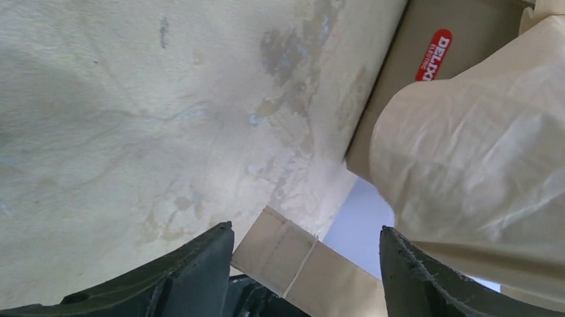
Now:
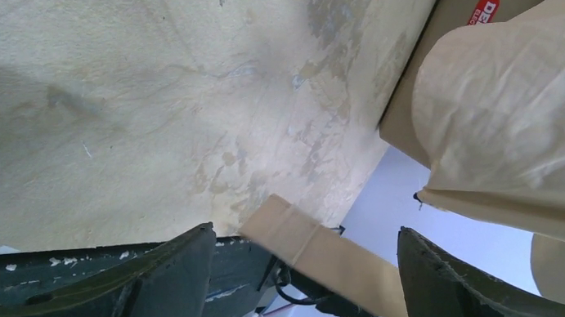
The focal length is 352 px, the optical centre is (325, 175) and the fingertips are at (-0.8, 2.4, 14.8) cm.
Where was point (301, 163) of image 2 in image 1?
[265, 201]
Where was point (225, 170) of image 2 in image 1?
[179, 215]
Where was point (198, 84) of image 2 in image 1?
[141, 129]
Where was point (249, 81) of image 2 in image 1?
[201, 122]
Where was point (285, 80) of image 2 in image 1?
[241, 119]
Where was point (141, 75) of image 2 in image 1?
[71, 123]
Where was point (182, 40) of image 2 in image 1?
[119, 84]
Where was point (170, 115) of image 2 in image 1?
[109, 163]
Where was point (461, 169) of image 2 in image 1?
[422, 222]
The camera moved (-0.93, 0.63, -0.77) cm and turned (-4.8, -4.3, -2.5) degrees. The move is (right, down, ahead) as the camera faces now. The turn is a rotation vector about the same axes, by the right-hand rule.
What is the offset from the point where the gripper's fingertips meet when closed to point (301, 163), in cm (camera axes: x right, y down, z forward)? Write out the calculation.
Same point in image 1: (265, 201)
Lens distortion: small
Without the rotation = (265, 201) rotated by (4.8, 4.3, 2.5) degrees = (292, 169)
Shift in x = 292 − 301 = -9 px, too small to triangulate
Depth ≈ 37.0 cm
Right of the camera = (x − centre x) × depth ÷ focal length = (301 − 325) × 37.0 ÷ 352 = -2.5 cm
Down from the camera = (y − centre y) × depth ÷ focal length = (163 − 175) × 37.0 ÷ 352 = -1.3 cm
Offset = (right, down, depth) − fingertips = (-2.5, -1.3, 37.0) − (-0.8, 2.4, 14.8) = (-1.7, -3.7, 22.2) cm
Between the fingers? no
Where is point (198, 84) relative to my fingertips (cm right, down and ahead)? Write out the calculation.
Same point in image 1: (141, 129)
Lens distortion: small
Without the rotation = (141, 129) rotated by (4.8, 4.3, 2.5) degrees = (174, 93)
Shift in x = 174 − 198 = -24 px
Pixels from centre = 174 − 325 = -151 px
Depth = (focal length × move right − pixels from centre × move ahead) ÷ shift = (352 × (-0.93) − (-151) × (-0.77)) ÷ (-24) = (-327.36 − 116.27) ÷ (-24) = -443.63 ÷ (-24) = 18.5 cm
Right of the camera = (x − centre x) × depth ÷ focal length = (198 − 325) × 18.5 ÷ 352 = -6.7 cm
Down from the camera = (y − centre y) × depth ÷ focal length = (84 − 175) × 18.5 ÷ 352 = -4.8 cm
Offset = (right, down, depth) − fingertips = (-6.7, -4.8, 18.5) − (-0.8, 2.4, 14.8) = (-5.9, -7.2, 3.7) cm
Between the fingers? no
